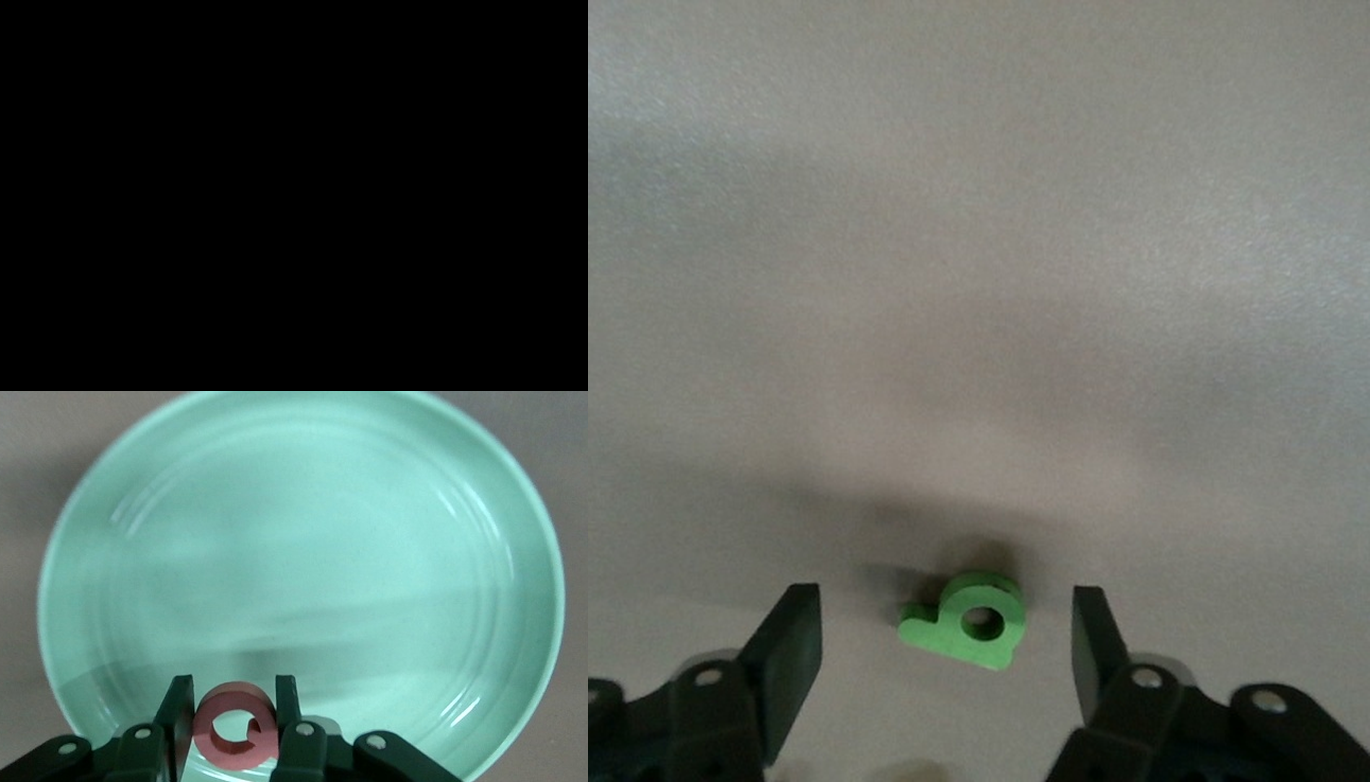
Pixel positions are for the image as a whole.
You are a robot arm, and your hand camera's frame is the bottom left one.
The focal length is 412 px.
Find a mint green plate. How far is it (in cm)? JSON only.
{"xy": [344, 526], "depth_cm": 16.4}
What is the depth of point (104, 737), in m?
0.172
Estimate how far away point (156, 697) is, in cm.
18.4
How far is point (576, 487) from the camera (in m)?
0.163
